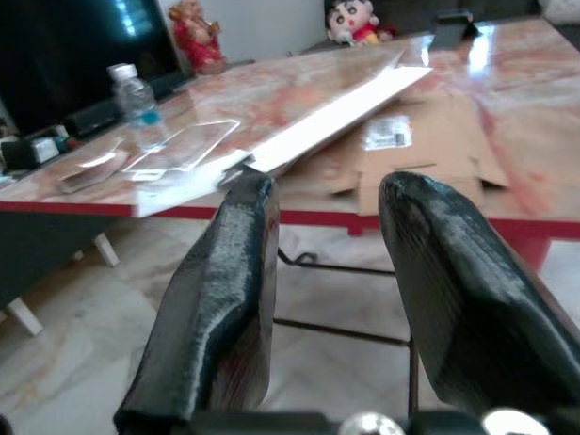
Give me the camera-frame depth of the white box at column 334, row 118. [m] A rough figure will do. 0.44
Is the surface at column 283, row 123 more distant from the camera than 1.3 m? No
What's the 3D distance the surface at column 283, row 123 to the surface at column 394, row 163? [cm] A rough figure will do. 25
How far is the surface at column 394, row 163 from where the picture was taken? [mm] 358
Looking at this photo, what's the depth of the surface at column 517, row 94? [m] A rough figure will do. 0.47
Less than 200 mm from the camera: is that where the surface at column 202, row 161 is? No
